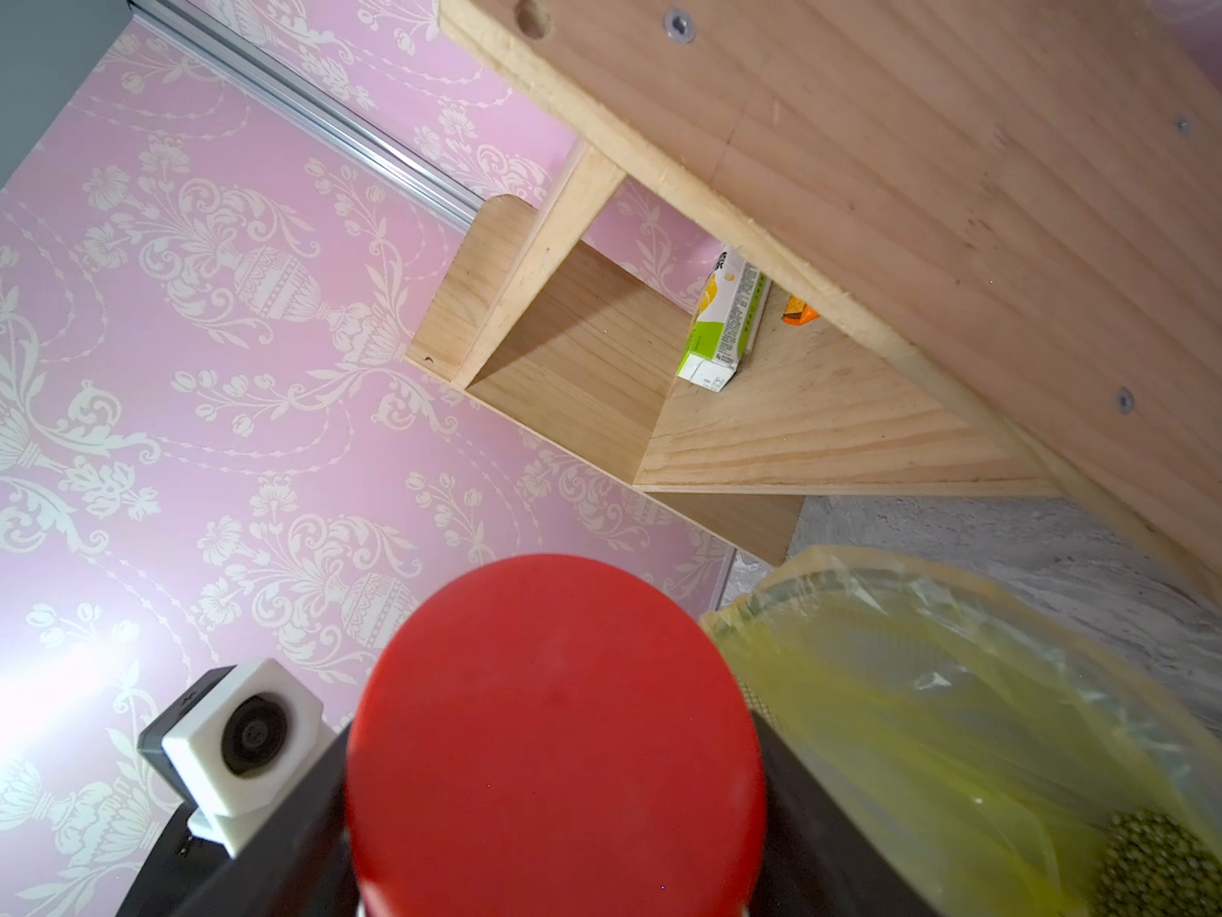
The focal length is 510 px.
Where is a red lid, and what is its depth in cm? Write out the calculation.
Position in the image: (554, 753)
Edge pixels: (351, 736), (755, 736)
Size in the image = 755 − 351 = 404 px
Actual size ≈ 6.0 cm
Depth = focal length × actual size / size in the image = 510 × 6.0 / 404 = 7.6 cm
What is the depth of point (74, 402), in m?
0.555
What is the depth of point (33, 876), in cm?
51.3
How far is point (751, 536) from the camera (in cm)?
60.0
